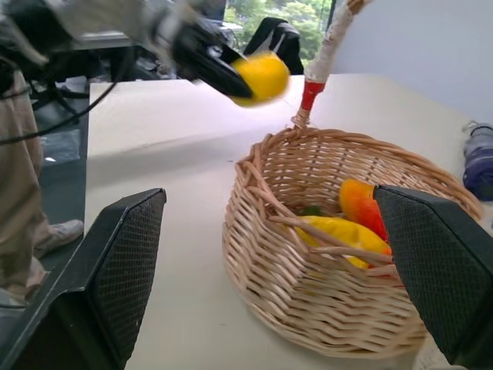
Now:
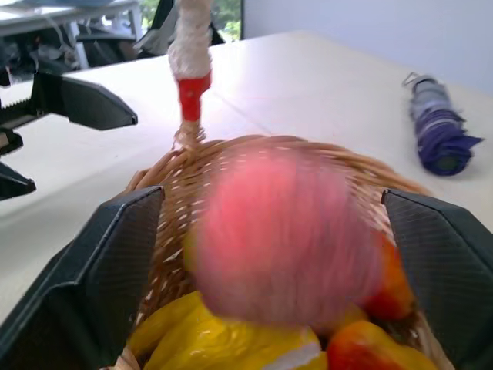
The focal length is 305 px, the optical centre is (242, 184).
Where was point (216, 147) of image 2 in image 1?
[314, 132]
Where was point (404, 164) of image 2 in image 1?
hidden
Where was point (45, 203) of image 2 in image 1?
[177, 157]
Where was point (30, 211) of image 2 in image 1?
[167, 160]
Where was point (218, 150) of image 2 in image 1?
[314, 135]
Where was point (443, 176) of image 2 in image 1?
[482, 201]
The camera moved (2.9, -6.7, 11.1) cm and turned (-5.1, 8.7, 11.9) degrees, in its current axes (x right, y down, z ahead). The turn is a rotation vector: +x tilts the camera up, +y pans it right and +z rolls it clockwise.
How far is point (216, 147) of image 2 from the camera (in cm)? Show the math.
Same point in image 1: (314, 132)
Lens distortion: small
Corrected for the turn = (314, 132) rotated by (5.1, -8.7, -11.9) degrees = (253, 96)
Shift in y = 96 - 147 = -51 px
Pixels from centre = 96 - 184 = -88 px
Depth = (focal length · move down - pixels from centre · move ahead) / shift = (305 · (-6.7) - (-88) · 11.1) / (-51) = (-2043.5 - (-976.8)) / (-51) = -1066.7 / (-51) = 20.9 cm
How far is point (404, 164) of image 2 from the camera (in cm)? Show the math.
Same point in image 1: hidden, so can't triangulate
Depth ≈ 36.2 cm
